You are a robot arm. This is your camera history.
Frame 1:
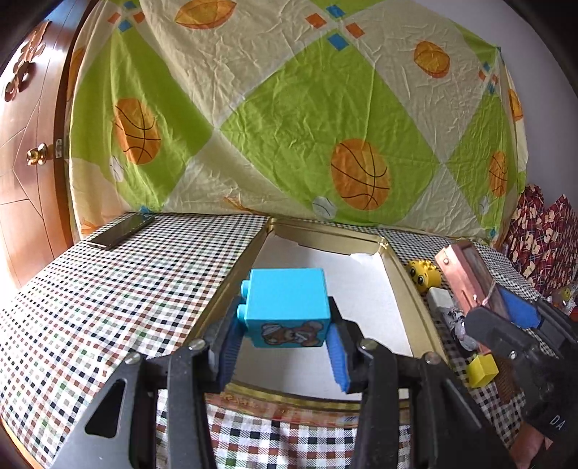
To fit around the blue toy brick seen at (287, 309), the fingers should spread 0.04 m.
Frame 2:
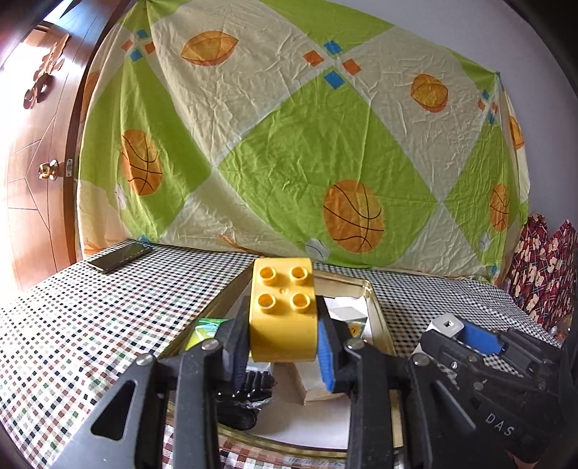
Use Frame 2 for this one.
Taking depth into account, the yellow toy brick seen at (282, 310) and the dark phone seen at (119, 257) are 0.44 m apart.
